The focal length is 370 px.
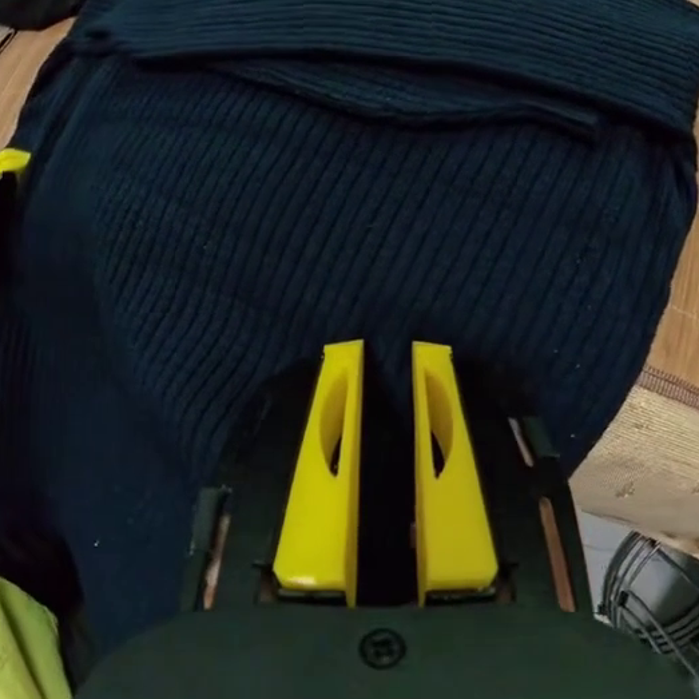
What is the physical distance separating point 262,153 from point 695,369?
0.25 meters

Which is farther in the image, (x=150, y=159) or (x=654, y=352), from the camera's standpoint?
(x=150, y=159)

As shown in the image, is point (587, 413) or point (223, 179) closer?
point (587, 413)

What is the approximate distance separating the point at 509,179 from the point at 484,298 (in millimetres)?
60

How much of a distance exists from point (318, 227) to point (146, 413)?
0.446 feet

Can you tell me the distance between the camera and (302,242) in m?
0.17

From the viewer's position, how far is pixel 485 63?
14.8 cm

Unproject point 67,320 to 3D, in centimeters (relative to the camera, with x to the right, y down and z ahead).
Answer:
(-18.8, -2.1, 21.0)

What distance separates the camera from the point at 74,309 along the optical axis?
208mm

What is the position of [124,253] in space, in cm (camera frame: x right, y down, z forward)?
(-13.3, -5.7, 19.6)

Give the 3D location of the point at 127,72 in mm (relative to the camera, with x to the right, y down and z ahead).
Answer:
(-167, -200, 203)

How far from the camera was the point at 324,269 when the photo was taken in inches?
6.71

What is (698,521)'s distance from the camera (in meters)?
0.16

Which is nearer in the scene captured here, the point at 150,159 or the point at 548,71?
the point at 548,71

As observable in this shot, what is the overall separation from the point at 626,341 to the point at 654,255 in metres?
0.05

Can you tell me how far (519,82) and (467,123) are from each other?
0.04 metres

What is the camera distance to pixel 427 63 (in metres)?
0.16

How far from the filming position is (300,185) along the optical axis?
0.573 feet

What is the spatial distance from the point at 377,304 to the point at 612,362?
0.11 metres

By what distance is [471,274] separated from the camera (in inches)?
6.26

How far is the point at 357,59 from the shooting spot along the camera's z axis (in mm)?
167
